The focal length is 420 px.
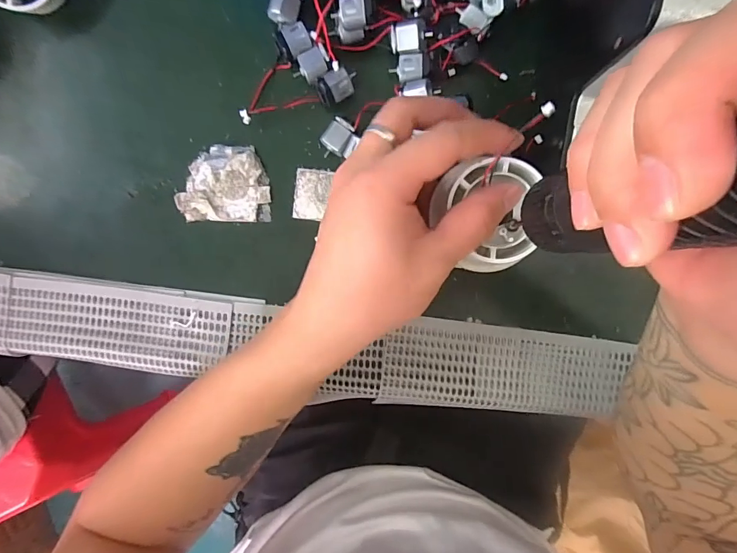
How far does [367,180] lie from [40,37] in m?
0.290

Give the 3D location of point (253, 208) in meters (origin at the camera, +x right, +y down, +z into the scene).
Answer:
(-0.083, -0.049, 0.308)

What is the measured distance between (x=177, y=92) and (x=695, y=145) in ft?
1.052

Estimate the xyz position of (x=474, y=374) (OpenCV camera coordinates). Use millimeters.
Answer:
(77, 71, 308)

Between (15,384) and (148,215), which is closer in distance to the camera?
(148,215)

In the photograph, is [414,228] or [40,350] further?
[40,350]

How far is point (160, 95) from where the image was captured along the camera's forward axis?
0.308 meters

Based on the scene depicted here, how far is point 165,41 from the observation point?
0.303 meters

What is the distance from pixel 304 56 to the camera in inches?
11.33

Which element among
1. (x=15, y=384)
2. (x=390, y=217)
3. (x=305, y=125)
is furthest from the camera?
(x=15, y=384)

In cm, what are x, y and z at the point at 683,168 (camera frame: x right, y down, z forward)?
(6.3, -2.2, 8.5)

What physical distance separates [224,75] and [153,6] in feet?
0.215

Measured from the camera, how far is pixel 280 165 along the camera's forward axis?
30.6 cm

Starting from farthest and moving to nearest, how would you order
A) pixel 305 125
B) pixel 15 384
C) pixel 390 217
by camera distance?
pixel 15 384, pixel 305 125, pixel 390 217

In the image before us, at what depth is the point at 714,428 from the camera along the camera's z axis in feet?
0.589

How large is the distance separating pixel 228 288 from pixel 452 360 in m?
0.173

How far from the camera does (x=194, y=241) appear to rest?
0.313m

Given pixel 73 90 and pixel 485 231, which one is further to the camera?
pixel 73 90

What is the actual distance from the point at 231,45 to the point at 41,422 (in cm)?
57.2

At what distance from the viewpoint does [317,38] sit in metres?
0.285

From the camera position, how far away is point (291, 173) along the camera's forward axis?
1.005 feet

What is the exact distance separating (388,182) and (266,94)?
0.534ft

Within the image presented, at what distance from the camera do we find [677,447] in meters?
0.207
